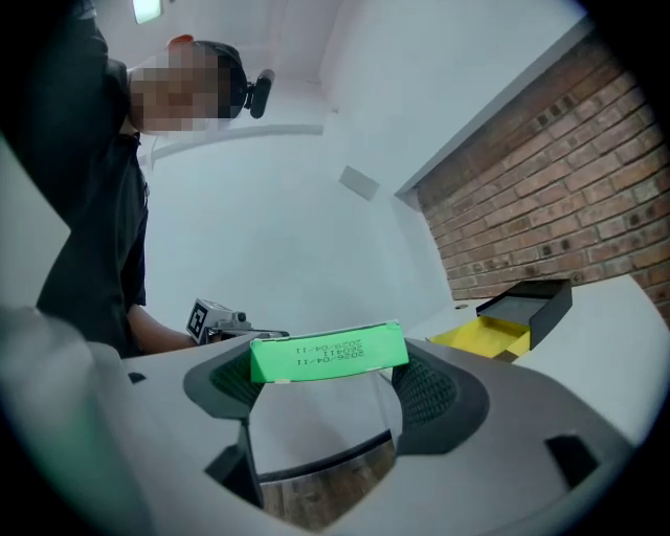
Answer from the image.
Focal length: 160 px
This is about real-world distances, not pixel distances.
* **point-to-point distance the spot at pixel (446, 200)–the spot at pixel (274, 169):** 97.1 centimeters
* **the spot at pixel (463, 203) camera distance:** 58.7 centimeters
* **which nearer the spot at pixel (446, 200) vs the spot at pixel (274, 169):** the spot at pixel (446, 200)
* **camera range to the spot at pixel (340, 408):** 57.4 centimeters
* **distance camera to the spot at pixel (428, 201):** 76.6 centimeters
* **depth to the spot at pixel (400, 229):** 76.9 centimeters
* **the spot at pixel (385, 243) camera range:** 86.2 centimeters
* **the spot at pixel (340, 408) to the spot at pixel (385, 243) dist:** 87.1 centimeters
